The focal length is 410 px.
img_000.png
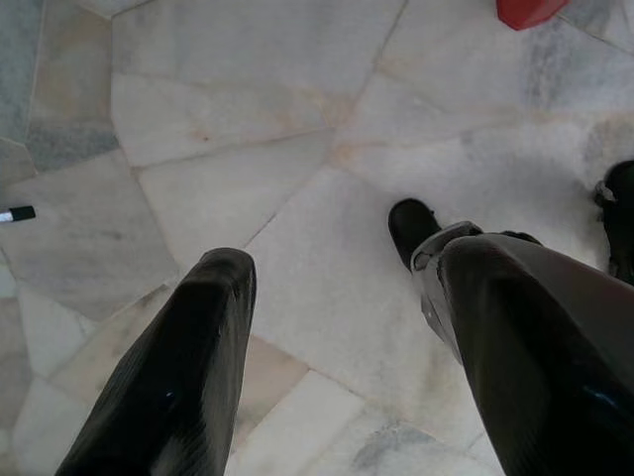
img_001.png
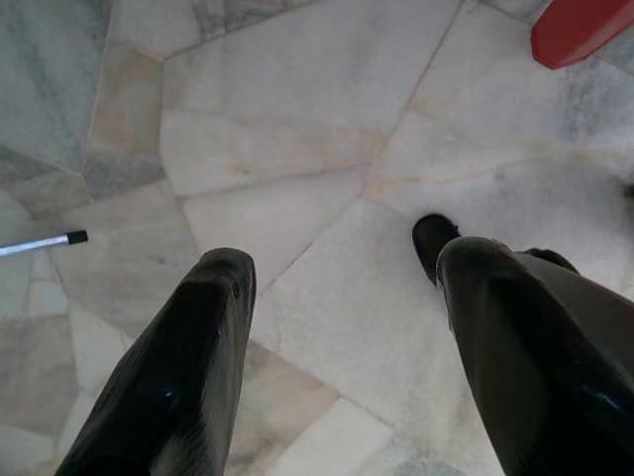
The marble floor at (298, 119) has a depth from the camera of 633 millimetres.
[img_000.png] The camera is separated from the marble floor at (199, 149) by 634 millimetres.
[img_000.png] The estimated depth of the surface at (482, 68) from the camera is 584 millimetres.
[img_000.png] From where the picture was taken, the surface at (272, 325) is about 667 millimetres away.
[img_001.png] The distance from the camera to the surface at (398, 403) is 663 millimetres.
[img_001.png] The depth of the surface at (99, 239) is 734 millimetres.
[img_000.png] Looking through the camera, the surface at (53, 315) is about 720 millimetres away.
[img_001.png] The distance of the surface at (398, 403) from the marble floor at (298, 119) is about 484 millimetres.
